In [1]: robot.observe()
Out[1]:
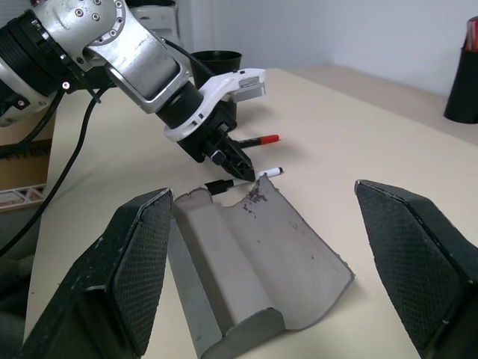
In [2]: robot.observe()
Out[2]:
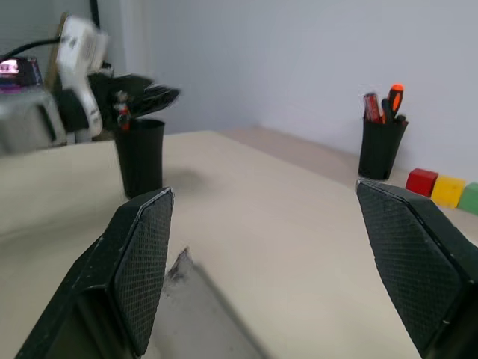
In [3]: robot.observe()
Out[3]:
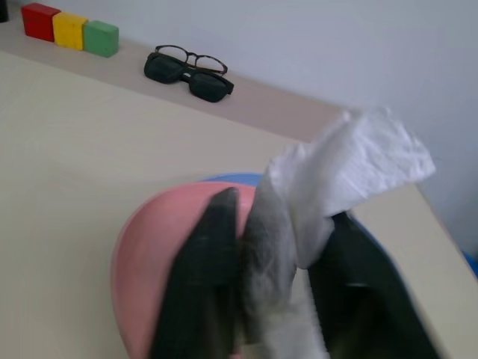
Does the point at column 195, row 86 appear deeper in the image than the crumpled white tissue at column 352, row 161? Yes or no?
yes
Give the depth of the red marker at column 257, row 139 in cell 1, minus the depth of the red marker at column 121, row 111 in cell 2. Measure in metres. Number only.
0.073
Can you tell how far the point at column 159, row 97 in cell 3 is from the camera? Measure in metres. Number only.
0.446
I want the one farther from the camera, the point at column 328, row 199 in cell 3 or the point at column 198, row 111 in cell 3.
point at column 198, row 111 in cell 3
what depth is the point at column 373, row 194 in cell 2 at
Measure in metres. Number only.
0.089
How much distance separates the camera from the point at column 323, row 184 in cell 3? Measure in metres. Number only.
0.068
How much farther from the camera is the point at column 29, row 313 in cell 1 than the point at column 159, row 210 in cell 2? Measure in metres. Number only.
0.134
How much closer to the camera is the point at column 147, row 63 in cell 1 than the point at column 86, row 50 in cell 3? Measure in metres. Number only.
0.233
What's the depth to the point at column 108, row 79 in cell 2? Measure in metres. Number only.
0.353
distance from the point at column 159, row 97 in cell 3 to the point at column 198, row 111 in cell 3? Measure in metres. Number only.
0.065
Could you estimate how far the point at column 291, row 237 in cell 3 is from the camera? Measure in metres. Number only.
0.068
